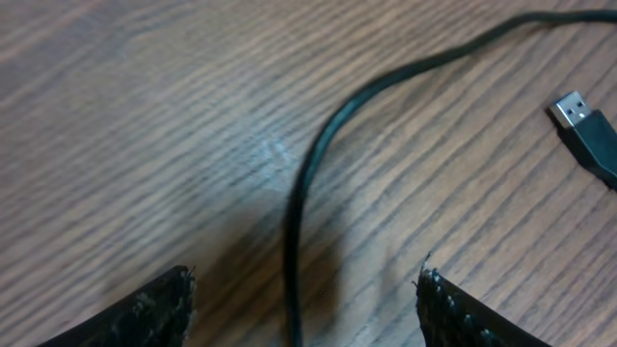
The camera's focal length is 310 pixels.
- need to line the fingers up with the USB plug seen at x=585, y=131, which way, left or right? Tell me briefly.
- Right, judging by the image.
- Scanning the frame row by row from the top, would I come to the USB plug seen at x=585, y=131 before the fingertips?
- Yes.
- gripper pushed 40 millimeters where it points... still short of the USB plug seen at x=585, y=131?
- yes
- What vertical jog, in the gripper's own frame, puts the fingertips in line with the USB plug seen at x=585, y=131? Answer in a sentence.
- Move 29 millimeters up.
